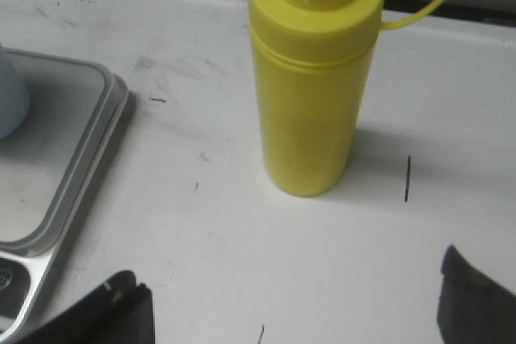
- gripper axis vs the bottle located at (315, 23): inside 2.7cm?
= no
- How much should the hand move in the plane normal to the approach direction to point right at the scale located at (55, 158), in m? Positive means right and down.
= [-0.157, 0.020]
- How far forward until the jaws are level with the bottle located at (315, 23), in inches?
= 3.6
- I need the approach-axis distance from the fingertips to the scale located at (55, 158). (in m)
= 0.184
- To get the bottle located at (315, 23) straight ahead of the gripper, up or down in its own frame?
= up
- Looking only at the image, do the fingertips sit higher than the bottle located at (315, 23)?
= no
